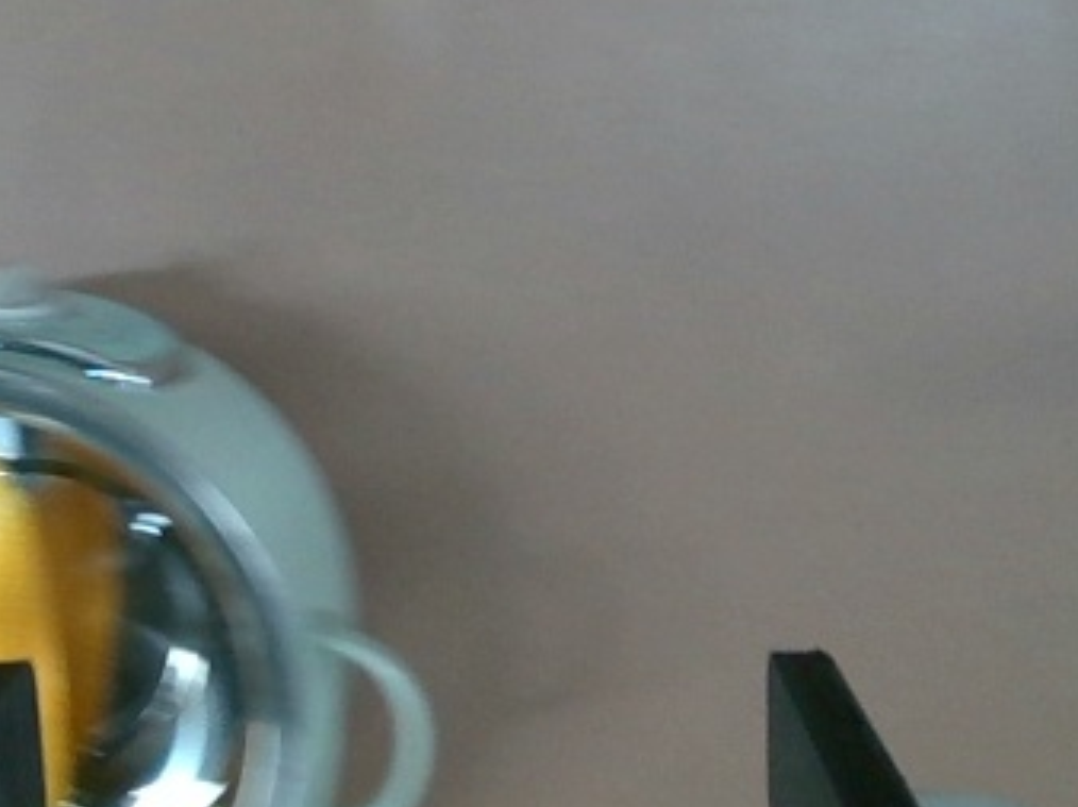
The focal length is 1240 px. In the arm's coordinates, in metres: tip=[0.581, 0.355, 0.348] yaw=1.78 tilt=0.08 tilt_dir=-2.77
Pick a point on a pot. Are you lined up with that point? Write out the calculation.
Pot: pixel (259, 508)
Where the gripper would land: (469, 336)
Gap right in the picture ≈ -0.065 m
Gap up in the picture ≈ -0.039 m
Picture right, in the arm's axes = (cos(yaw), sin(yaw)) = (cos(1.78), sin(1.78)) = (-0.208, 0.978)
Picture up, in the arm's axes = (-sin(yaw), cos(yaw)) = (-0.978, -0.208)
Move = gap right × picture right + gap up × picture up = -0.065 × (-0.208, 0.978) + (-0.039) × (-0.978, -0.208) = (0.052, -0.055) m
Target = tip + move = (0.581, 0.355) + (0.052, -0.055) = (0.633, 0.300) m
Distance to move = √(0.052² + (-0.055)²) = 0.076 m
Lined up (within 0.02 m)? 0.076 ≥ 0.02, so no
